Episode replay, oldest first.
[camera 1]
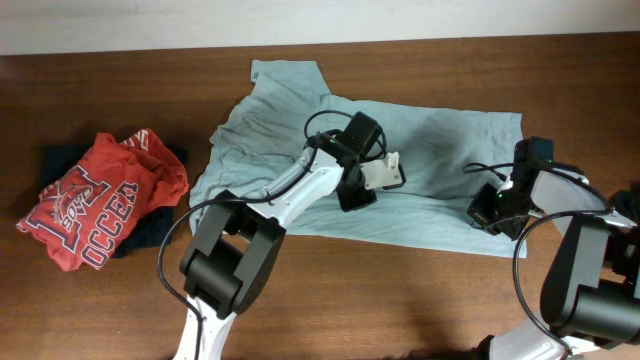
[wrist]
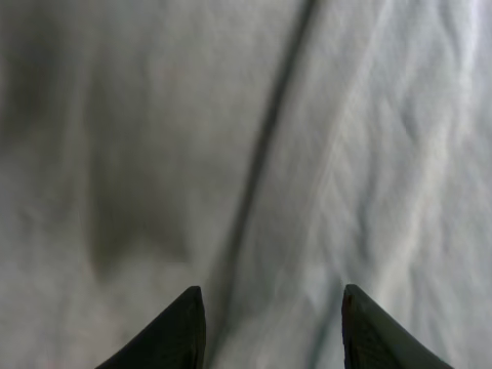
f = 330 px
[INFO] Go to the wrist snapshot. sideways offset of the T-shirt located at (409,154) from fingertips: Right 4.3cm
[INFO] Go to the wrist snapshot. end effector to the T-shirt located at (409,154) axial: 2.8cm
